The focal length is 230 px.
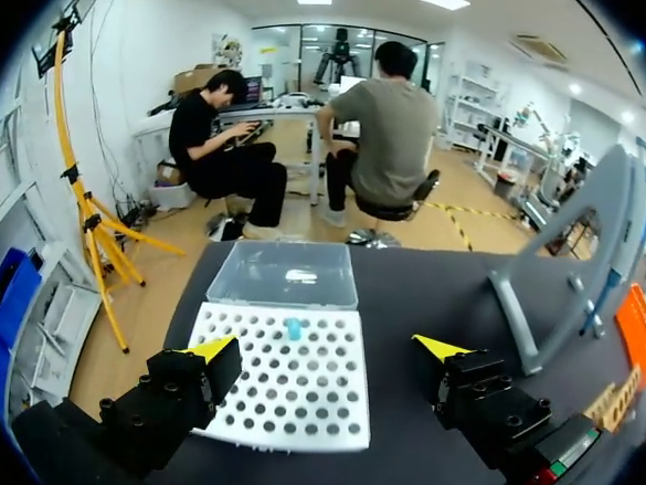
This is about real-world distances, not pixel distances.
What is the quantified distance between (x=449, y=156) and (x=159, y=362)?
13.172 feet

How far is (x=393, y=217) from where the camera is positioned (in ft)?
3.76

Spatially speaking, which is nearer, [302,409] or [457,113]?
[302,409]

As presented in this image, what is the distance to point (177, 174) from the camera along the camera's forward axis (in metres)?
1.56

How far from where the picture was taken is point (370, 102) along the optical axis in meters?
0.88

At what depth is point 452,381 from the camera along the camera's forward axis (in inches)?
2.46

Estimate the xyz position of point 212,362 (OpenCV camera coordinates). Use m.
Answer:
(-0.044, 0.047, 0.077)

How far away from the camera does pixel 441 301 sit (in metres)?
0.26

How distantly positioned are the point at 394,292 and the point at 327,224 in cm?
138.5

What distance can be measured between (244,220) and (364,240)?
828 mm

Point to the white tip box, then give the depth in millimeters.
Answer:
(290, 403), 121 millimeters

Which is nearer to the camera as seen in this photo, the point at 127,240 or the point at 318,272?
the point at 318,272

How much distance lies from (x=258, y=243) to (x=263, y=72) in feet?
17.90

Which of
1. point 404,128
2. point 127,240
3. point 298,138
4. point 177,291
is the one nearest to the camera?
point 404,128

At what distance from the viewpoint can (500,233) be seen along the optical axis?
5.617 ft

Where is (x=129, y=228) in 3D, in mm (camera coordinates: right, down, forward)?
(-1653, -148, 1505)

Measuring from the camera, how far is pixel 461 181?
2.46 m

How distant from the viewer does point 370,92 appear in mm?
859
